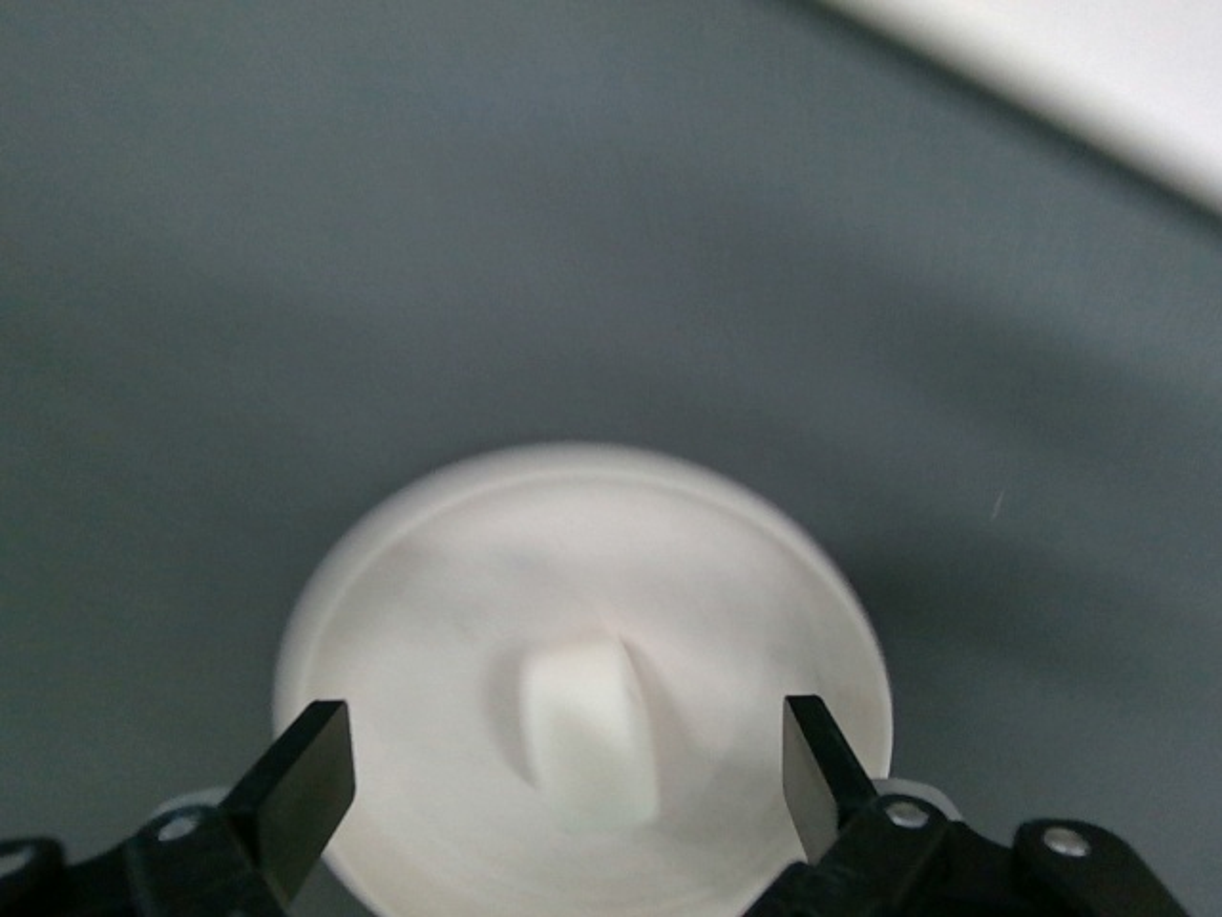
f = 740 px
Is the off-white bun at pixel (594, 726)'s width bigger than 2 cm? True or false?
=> true
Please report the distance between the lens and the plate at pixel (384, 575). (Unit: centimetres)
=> Maybe 25.2 cm.
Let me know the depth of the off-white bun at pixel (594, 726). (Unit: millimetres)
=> Its depth is about 268 mm.
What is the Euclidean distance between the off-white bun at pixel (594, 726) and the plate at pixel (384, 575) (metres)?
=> The distance is about 0.093 m.
